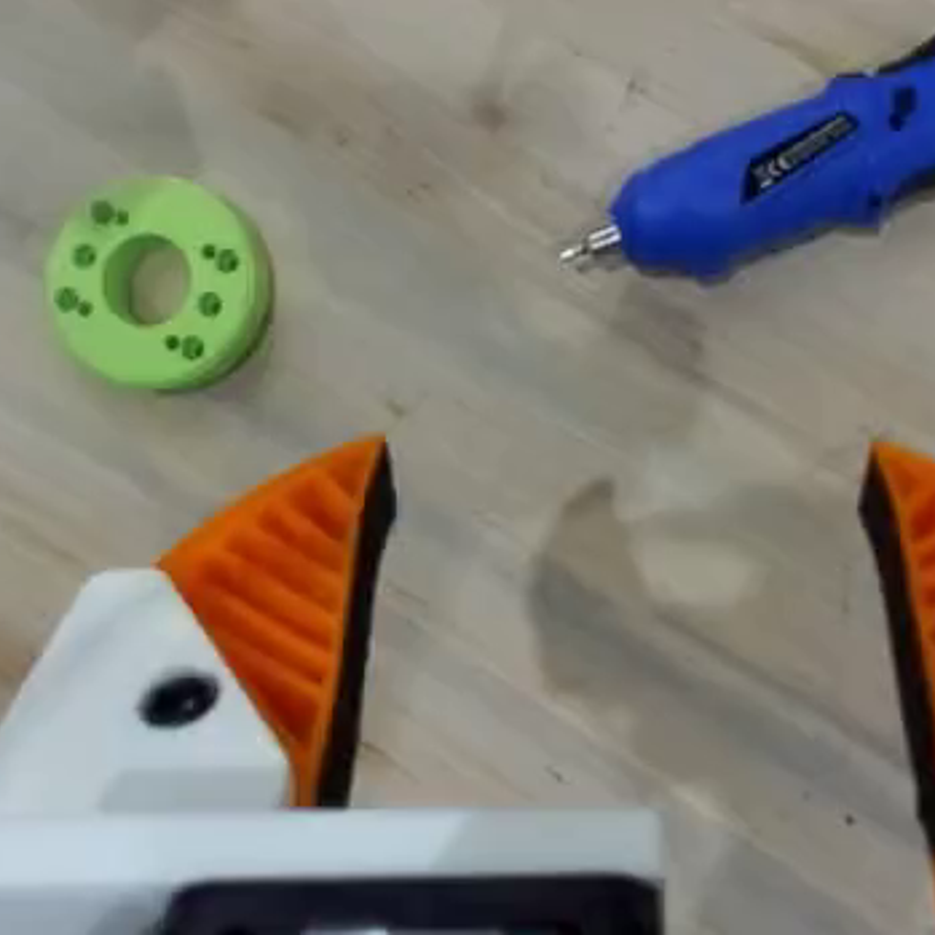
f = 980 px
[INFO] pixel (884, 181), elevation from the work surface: 0.03 m.
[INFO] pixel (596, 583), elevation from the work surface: 0.00 m.
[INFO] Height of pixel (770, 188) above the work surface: 0.04 m.
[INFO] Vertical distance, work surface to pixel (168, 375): 0.02 m.
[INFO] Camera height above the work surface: 0.41 m.
